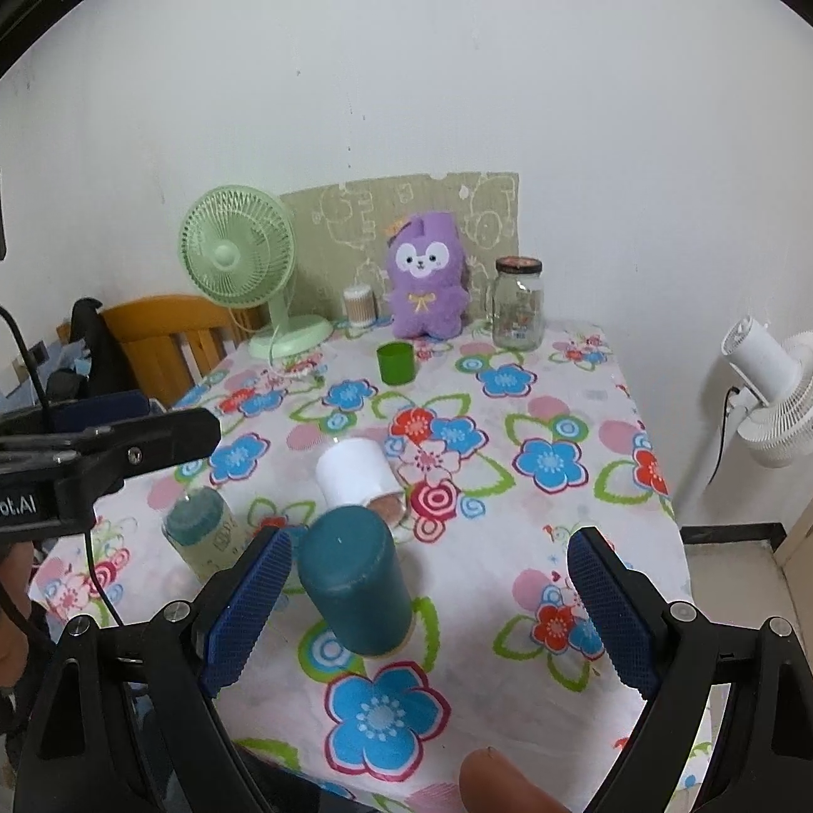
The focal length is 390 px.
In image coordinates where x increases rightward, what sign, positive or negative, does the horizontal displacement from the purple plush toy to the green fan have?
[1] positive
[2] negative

2

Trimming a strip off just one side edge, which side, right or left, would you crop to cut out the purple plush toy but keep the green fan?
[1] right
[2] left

1

